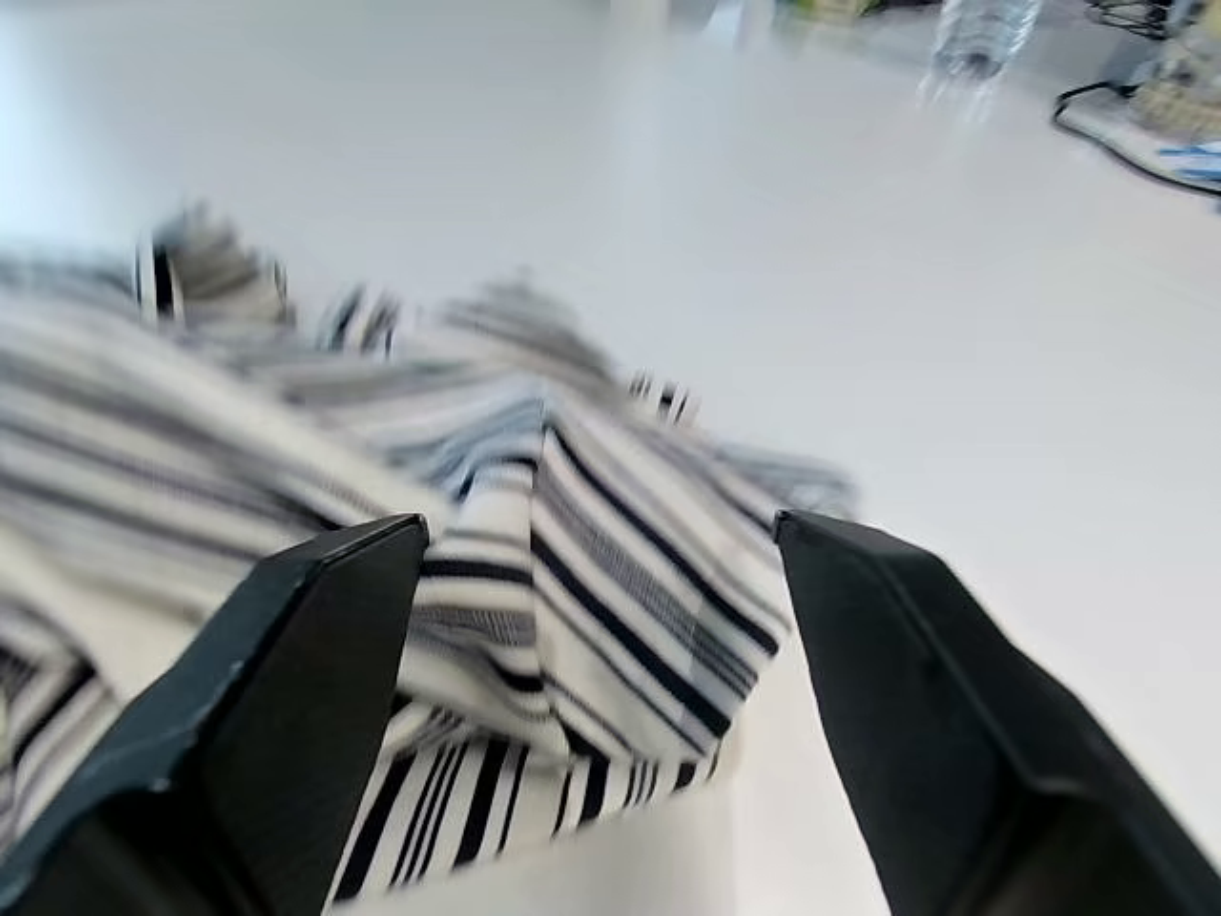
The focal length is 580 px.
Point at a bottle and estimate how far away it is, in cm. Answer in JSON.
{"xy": [983, 29], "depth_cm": 45.9}
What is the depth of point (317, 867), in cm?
6.7
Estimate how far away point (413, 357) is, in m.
0.20
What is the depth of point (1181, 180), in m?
0.39
